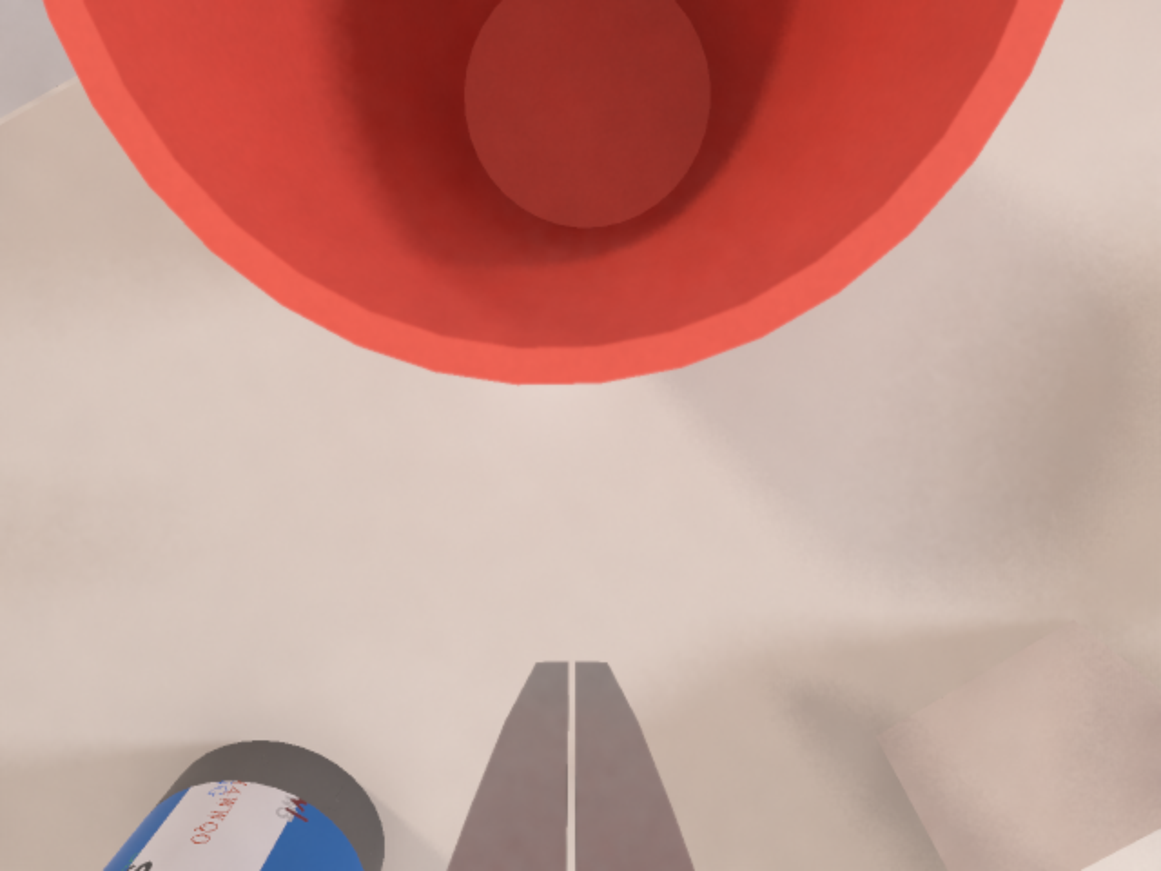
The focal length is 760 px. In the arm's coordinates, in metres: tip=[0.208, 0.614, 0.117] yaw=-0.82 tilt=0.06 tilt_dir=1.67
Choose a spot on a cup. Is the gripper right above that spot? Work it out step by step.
Cup: at (543, 142)
Spot straight below the gripper: (587, 509)
Gap right in the image ≈ -0.008 m
Gap up in the image ≈ 0.078 m
Image right, in the arm's axes = (cos(yaw), sin(yaw)) = (cos(-0.82), sin(-0.82)) = (0.682, -0.731)
Image up, in the arm's axes = (-sin(yaw), cos(yaw)) = (0.731, 0.682)
Move = gap right × image right + gap up × image up = -0.008 × (0.682, -0.731) + 0.078 × (0.731, 0.682) = (0.052, 0.059) m
New position = tip + move = (0.208, 0.614) + (0.052, 0.059) = (0.260, 0.673) m
Distance to move = √(0.052² + 0.059²) = 0.079 m
Lined up (within 0.02 m)? 0.079 ≥ 0.02, so no
